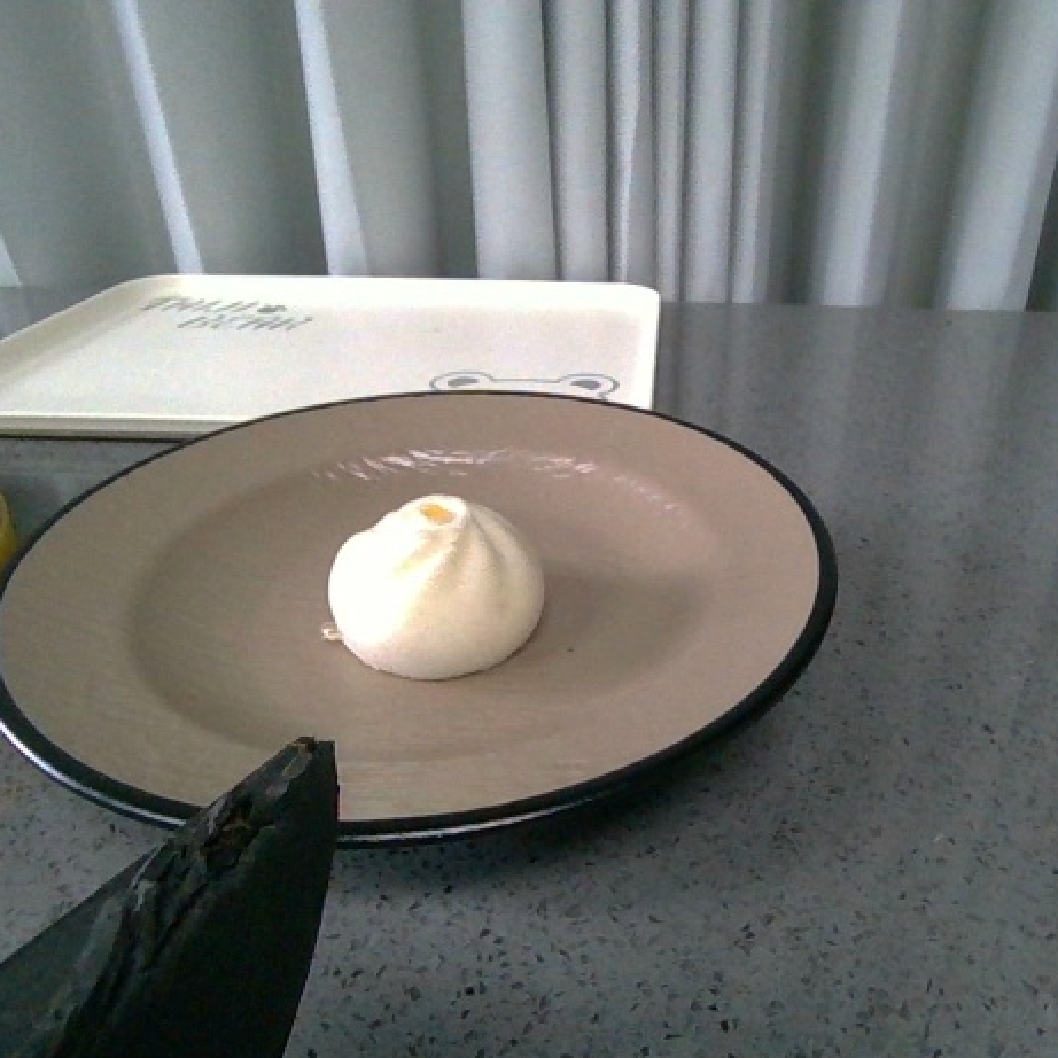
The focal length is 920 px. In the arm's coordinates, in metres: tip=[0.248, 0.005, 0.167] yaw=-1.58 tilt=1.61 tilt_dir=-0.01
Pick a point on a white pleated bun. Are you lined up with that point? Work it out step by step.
White pleated bun: at (437, 595)
Going straight down, the gripper lands: below the picture
Error right in the picture ≈ -0.054 m
Error up in the picture ≈ 0.120 m
Picture right, in the arm's axes = (cos(yaw), sin(yaw)) = (cos(-1.58), sin(-1.58)) = (-0.009, -1.000)
Picture up, in the arm's axes = (-sin(yaw), cos(yaw)) = (1.000, -0.009)
Move = error right × picture right + error up × picture up = -0.054 × (-0.009, -1.000) + 0.120 × (1.000, -0.009) = (0.120, 0.053) m
Goal = tip + move = (0.248, 0.005) + (0.120, 0.053) = (0.368, 0.058) m
Distance to move = √(0.120² + 0.053²) = 0.131 m
Lined up (within 0.02 m)? 0.131 ≥ 0.02, so no
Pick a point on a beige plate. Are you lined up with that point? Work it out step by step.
Beige plate: at (659, 600)
Going straight down, the gripper lands: below the picture
Error right in the picture ≈ 0.002 m
Error up in the picture ≈ 0.154 m
Picture right, in the arm's axes = (cos(yaw), sin(yaw)) = (cos(-1.58), sin(-1.58)) = (-0.009, -1.000)
Picture up, in the arm's axes = (-sin(yaw), cos(yaw)) = (1.000, -0.009)
Move = error right × picture right + error up × picture up = 0.002 × (-0.009, -1.000) + 0.154 × (1.000, -0.009) = (0.154, -0.003) m
Goal = tip + move = (0.248, 0.005) + (0.154, -0.003) = (0.402, 0.002) m
Distance to move = √(0.154² + (-0.003)²) = 0.154 m
Lined up (within 0.02 m)? 0.154 ≥ 0.02, so no
